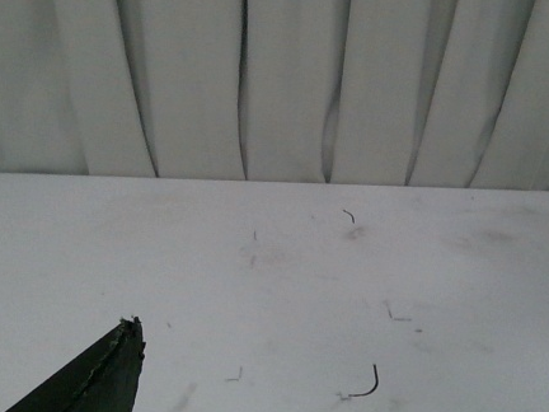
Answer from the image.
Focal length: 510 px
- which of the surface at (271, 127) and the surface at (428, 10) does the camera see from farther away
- The surface at (271, 127) is the farther one.
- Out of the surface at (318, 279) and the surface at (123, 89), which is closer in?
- The surface at (318, 279), by the look of it.
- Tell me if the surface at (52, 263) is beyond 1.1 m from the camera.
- no
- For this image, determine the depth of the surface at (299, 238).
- Looks like 0.592 m.
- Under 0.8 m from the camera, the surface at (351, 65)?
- yes
